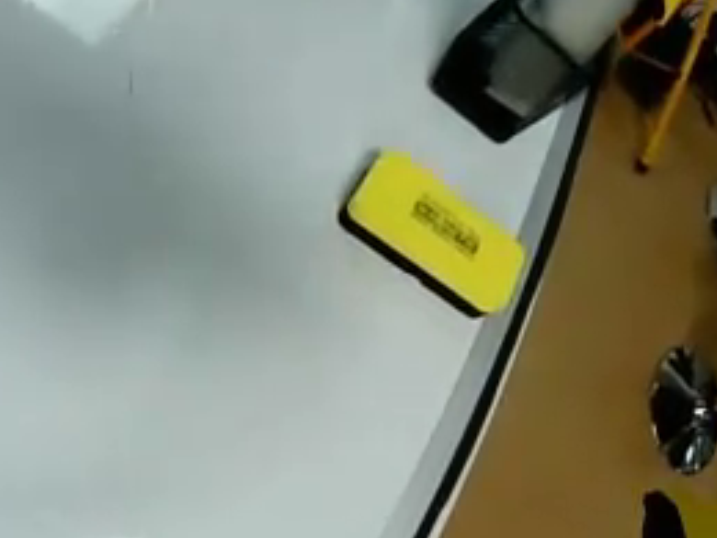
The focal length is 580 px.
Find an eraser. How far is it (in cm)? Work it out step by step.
Location: (437, 227)
Edge pixels: (360, 179), (514, 291)
Size in the image = √((514 − 360)² + (291 − 179)²) = 190 px
Physical size ≈ 11.3 cm
Distance = focal length × physical size / size in the image = 580 × 11.3 / 190 = 34.5 cm
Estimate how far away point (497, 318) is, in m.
0.352
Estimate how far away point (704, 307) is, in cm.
157.3
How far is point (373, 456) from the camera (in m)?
0.298
